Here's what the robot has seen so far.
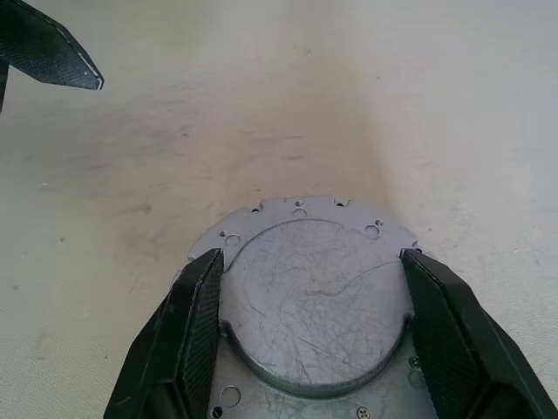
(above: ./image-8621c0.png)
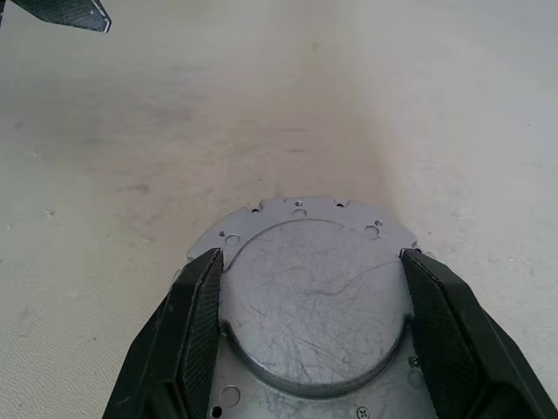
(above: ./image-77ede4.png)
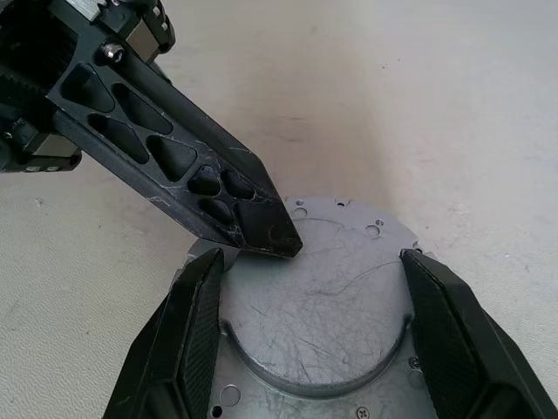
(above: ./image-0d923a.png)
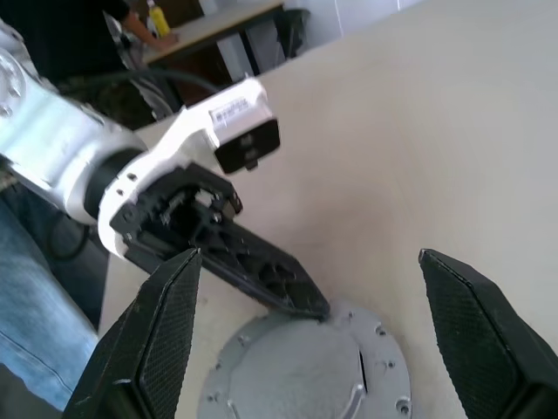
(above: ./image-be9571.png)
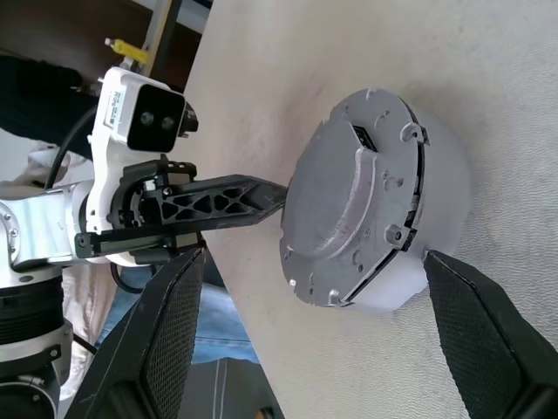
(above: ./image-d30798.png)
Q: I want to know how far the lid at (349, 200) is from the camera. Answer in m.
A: 0.127
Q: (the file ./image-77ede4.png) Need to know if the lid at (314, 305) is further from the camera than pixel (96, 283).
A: no
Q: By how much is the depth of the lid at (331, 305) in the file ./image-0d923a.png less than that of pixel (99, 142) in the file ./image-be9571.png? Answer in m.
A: 0.092
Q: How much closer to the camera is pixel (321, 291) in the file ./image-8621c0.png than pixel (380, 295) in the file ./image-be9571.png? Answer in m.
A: 0.111
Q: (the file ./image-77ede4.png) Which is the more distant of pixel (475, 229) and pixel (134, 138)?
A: pixel (134, 138)
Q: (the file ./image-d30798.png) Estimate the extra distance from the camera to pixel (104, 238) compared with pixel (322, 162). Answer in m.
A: 0.030
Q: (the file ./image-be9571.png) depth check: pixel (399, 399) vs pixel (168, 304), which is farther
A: pixel (399, 399)
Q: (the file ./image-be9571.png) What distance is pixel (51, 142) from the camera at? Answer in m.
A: 0.185
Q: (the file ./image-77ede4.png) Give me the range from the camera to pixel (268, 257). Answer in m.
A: 0.105
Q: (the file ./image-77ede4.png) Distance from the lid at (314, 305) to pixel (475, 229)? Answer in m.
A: 0.111
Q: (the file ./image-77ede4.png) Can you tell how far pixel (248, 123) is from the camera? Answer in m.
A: 0.223
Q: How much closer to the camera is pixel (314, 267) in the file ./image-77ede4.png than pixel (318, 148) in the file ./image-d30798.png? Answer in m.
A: 0.061
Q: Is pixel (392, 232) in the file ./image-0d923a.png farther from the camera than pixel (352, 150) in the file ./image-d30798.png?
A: no
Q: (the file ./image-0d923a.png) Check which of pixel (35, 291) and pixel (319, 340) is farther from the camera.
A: pixel (35, 291)
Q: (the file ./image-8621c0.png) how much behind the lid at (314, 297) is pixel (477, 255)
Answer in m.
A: 0.057
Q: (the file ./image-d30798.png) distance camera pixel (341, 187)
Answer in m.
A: 0.135
